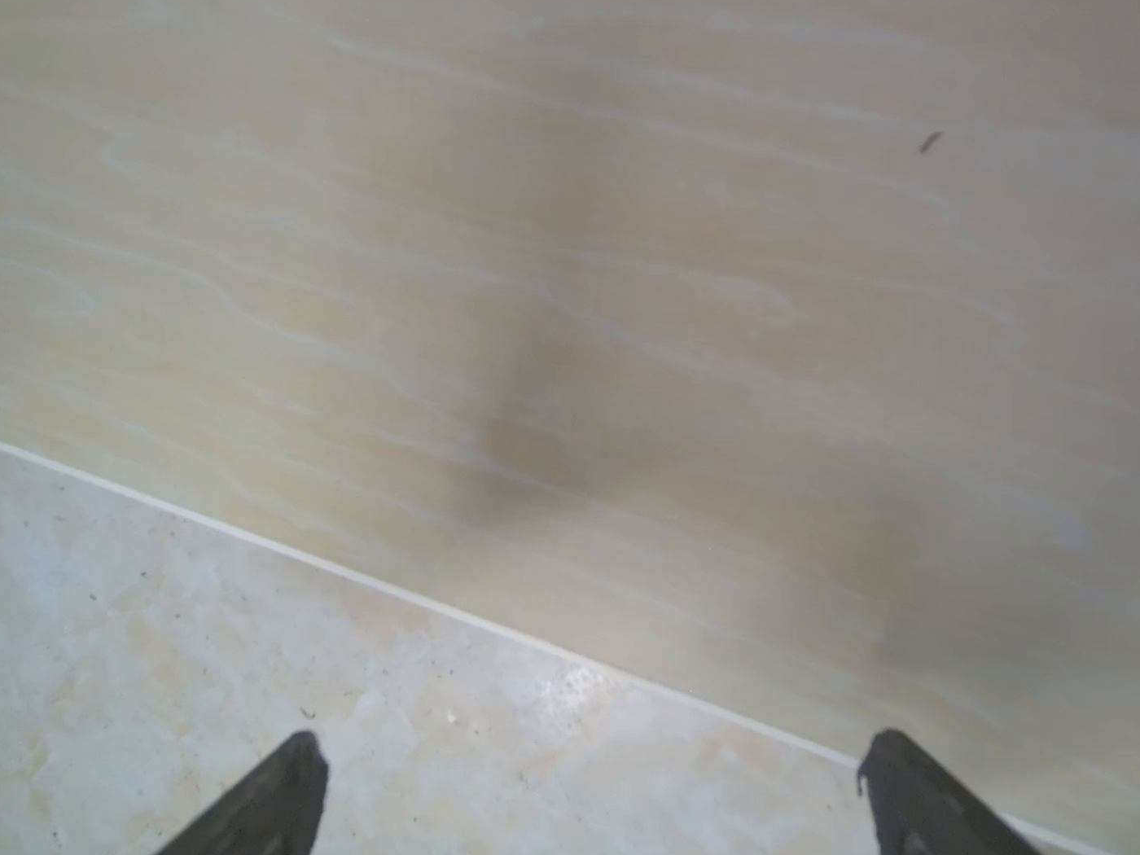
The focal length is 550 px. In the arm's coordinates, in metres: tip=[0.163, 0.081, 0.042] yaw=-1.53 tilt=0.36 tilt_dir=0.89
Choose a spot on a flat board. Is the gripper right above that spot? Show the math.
Flat board: at (591, 206)
Where the gripper would land: (642, 631)
Offset right in the image ≈ -0.012 m
Offset up in the image ≈ 0.086 m
Image right, in the arm's axes = (cos(yaw), sin(yaw)) = (cos(-1.53), sin(-1.53)) = (0.041, -0.999)
Image up, in the arm's axes = (-sin(yaw), cos(yaw)) = (0.999, 0.041)
Move = offset right · image right + offset up · image up = -0.012 · (0.041, -0.999) + 0.086 · (0.999, 0.041) = (0.085, 0.016) m
Target = tip + move = (0.163, 0.081) + (0.085, 0.016) = (0.248, 0.097) m
Length of the move = √(0.085² + 0.016²) = 0.086 m
Lined up (within 0.02 m)? 0.086 ≥ 0.02, so no
